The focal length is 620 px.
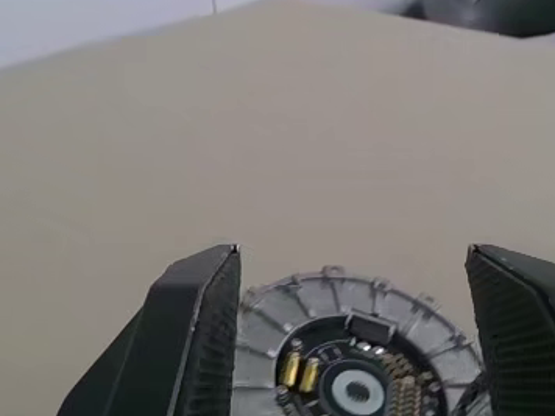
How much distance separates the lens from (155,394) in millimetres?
63

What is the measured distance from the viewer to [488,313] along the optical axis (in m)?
0.096

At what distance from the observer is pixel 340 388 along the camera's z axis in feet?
0.619

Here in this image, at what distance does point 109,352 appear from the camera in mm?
71

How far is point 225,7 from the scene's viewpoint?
787 mm

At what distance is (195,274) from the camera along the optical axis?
84 mm

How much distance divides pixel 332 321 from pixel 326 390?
0.025 meters

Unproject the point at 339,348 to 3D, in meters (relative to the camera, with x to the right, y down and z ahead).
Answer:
(0.020, 0.046, 0.199)

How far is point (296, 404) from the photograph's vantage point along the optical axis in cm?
18.2

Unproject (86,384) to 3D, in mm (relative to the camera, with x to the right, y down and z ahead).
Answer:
(-21, 20, 68)

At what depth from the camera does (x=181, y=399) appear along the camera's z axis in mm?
63

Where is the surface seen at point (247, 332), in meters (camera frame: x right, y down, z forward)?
(-0.010, 0.041, 0.198)

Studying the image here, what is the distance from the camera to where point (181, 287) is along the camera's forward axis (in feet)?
0.260
